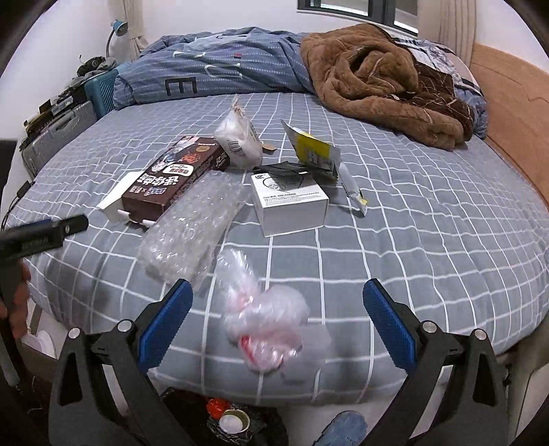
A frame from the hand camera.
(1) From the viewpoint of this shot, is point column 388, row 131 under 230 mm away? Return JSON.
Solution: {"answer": false}
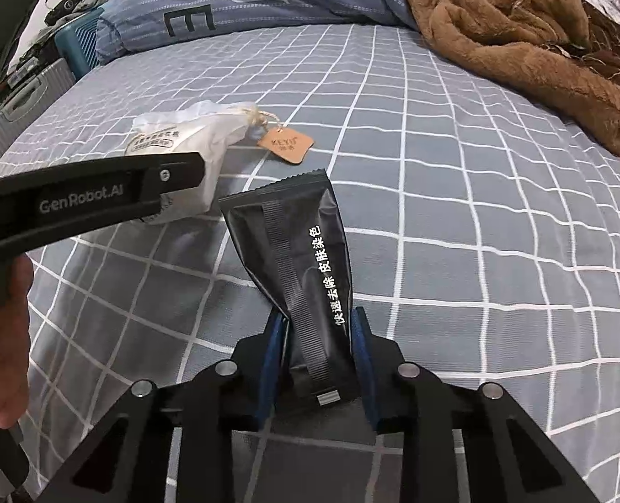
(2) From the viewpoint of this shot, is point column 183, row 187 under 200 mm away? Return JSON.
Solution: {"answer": true}
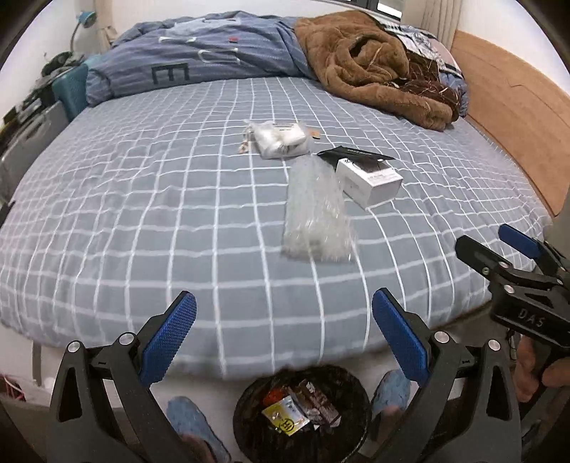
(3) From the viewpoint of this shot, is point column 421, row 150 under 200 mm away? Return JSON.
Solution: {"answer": false}
